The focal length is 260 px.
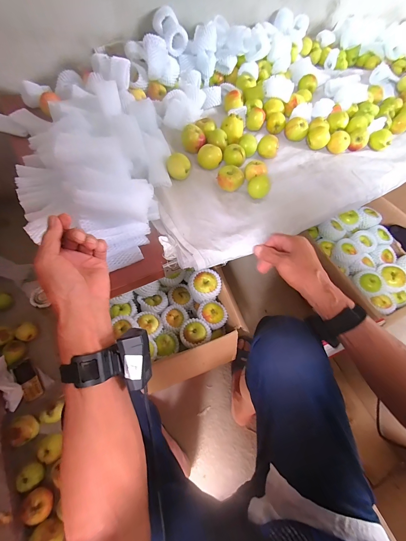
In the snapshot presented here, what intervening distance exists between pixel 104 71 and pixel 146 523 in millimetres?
1016

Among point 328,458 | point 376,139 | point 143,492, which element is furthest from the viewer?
point 376,139

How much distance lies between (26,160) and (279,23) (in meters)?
1.05

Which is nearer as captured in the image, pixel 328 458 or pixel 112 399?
pixel 112 399

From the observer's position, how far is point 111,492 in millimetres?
272

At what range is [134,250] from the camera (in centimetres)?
53.2

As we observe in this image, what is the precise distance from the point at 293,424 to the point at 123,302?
50.9 centimetres

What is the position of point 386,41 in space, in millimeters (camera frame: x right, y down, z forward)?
(754, -942, 1051)

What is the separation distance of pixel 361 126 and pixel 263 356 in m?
0.81

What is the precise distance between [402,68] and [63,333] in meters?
1.56

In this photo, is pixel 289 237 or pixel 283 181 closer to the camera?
pixel 289 237

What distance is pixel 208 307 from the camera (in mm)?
711

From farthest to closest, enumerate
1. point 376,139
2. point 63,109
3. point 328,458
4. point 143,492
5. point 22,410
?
point 376,139 → point 22,410 → point 63,109 → point 328,458 → point 143,492

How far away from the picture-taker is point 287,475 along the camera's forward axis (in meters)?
0.39

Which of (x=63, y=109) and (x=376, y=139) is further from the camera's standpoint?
(x=376, y=139)

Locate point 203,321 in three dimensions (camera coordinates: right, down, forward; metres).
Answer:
(0.001, 0.139, 0.690)

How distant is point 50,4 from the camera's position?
2.402 ft

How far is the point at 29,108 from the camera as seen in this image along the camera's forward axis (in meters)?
0.78

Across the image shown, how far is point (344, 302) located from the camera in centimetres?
37.1

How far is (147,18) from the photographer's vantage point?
81.9 cm

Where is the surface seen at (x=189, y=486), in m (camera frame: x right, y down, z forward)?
(-0.022, 0.345, 0.408)

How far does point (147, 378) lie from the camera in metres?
0.32

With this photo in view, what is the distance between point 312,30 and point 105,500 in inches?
62.32
